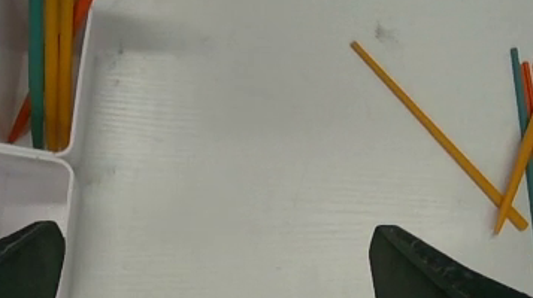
Scanning the photo from its right edge to its left, does the centre come before or after the loose orange stick at <438, 137>?
after
Is the statement 'the loose orange stick at <438, 137> is to the left of the gripper, as the camera sees it' true or false?
false
